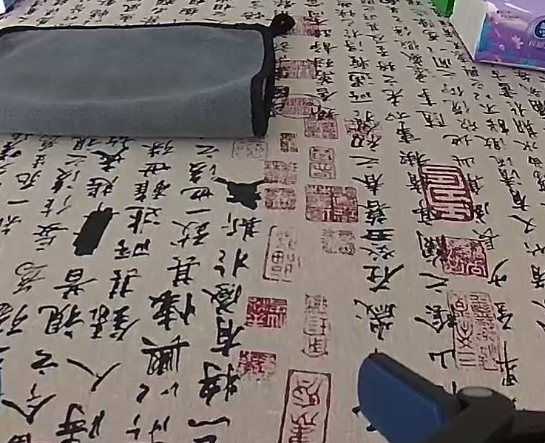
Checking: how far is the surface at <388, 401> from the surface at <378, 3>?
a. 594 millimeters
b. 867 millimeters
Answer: a
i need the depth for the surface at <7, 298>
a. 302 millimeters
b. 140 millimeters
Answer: a
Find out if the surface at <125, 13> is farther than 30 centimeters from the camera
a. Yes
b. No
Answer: a
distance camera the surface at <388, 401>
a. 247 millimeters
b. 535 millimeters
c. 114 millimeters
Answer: c
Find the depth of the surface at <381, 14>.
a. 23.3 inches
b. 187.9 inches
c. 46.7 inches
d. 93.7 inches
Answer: a
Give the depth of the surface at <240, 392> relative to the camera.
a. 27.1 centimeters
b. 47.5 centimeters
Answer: a
